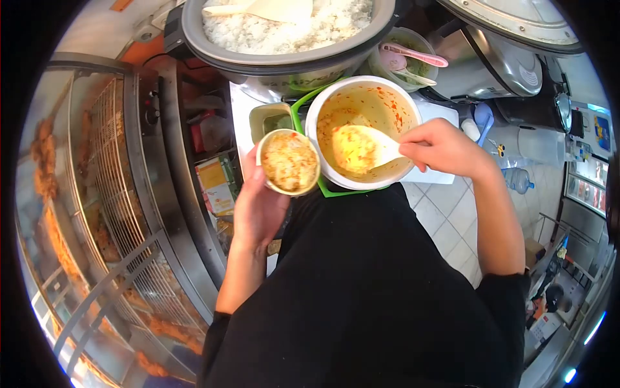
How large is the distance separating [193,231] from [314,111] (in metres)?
0.585

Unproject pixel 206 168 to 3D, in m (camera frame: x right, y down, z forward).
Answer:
(-0.718, -0.212, 1.096)

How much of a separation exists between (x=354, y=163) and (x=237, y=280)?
27.7 centimetres

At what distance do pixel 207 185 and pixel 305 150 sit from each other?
3.619 feet

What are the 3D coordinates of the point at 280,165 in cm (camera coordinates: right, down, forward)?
(-5.1, -4.7, 25.5)

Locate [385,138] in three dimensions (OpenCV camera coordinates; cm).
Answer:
(10.0, -9.6, 28.2)

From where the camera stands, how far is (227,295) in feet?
1.056

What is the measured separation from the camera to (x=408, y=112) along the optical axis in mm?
341

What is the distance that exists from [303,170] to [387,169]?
8.25 inches

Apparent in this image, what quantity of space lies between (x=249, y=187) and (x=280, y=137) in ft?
0.292

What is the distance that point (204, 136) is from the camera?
3.468ft

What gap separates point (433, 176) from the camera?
668 mm

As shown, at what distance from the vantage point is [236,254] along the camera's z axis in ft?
0.942

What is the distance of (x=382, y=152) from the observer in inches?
11.38

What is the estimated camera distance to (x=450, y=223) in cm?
167.8

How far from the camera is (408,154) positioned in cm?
25.7

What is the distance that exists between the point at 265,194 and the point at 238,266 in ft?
0.429

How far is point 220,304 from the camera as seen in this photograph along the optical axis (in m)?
0.332
